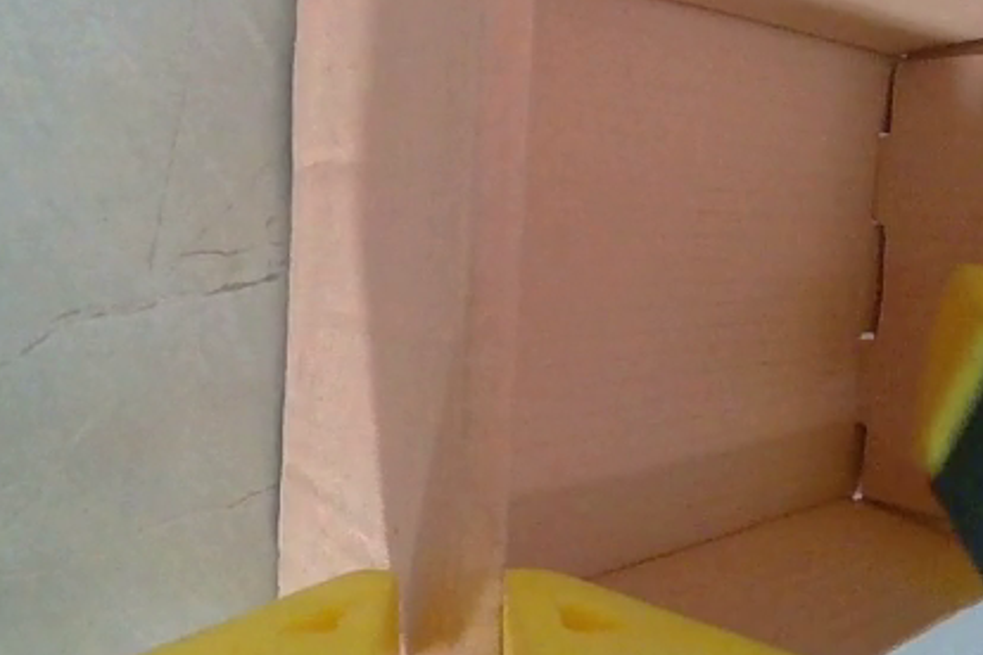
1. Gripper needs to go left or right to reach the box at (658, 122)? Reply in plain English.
The box at (658, 122) lies to the gripper's right.
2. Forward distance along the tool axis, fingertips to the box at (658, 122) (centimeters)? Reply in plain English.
The forward offset of the box at (658, 122) from the gripper's fingertips along the gripper's pointing direction is 8.2 cm.
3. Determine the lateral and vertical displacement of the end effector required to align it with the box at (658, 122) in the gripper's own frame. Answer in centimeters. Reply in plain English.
Aligning the claw with the box at (658, 122) in the gripper's frame takes 3.5 cm to the right and 2.6 cm up.
